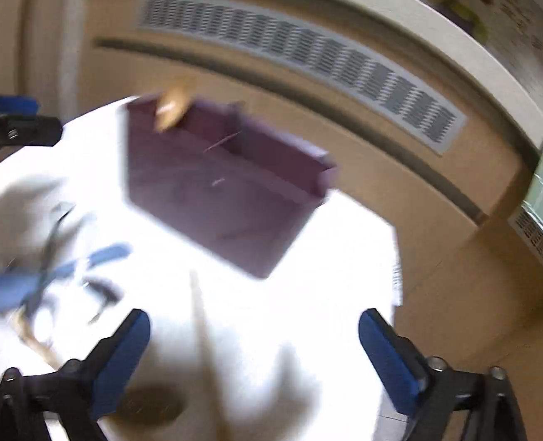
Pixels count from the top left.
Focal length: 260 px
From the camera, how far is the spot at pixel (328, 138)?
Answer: 38.6 centimetres
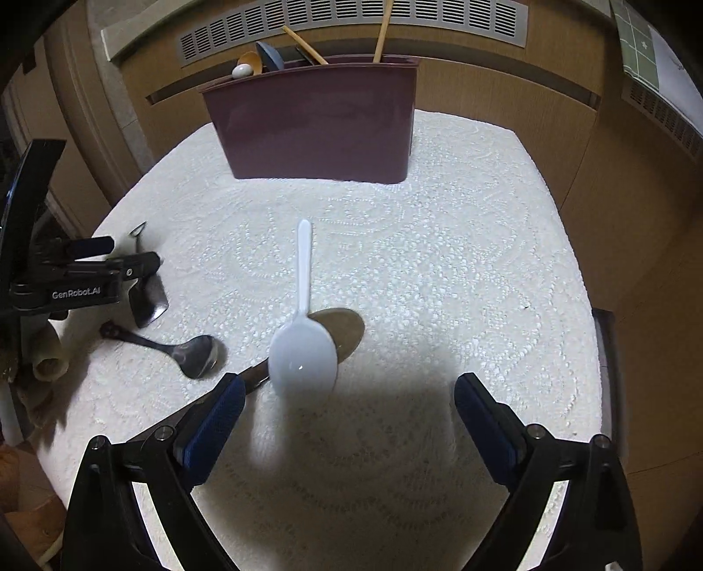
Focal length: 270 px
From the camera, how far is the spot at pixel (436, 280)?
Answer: 15.6 centimetres
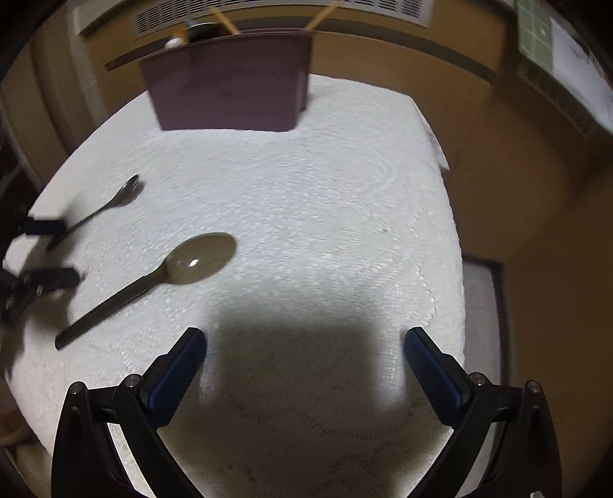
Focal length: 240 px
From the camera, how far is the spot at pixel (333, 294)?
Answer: 12.8 centimetres
